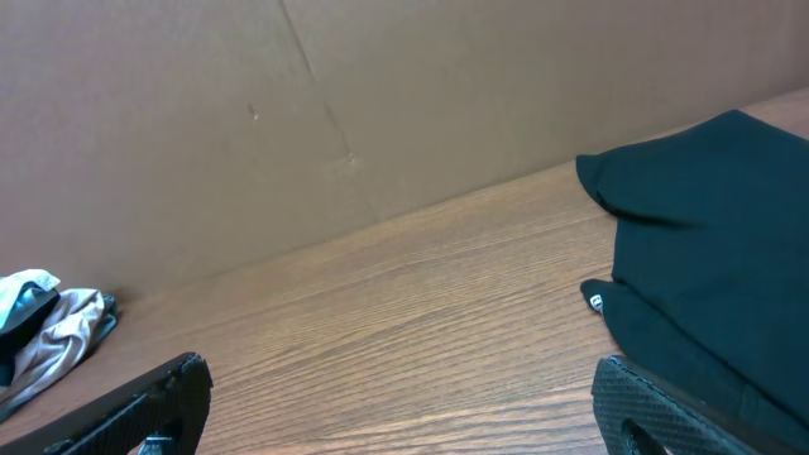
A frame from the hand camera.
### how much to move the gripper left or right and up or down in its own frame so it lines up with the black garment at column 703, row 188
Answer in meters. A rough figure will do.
Right by 0.29 metres and down by 0.06 metres.

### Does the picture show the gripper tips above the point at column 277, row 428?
Yes.

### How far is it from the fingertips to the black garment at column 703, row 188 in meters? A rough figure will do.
~0.43 metres.

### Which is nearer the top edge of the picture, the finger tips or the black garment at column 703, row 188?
The black garment at column 703, row 188.

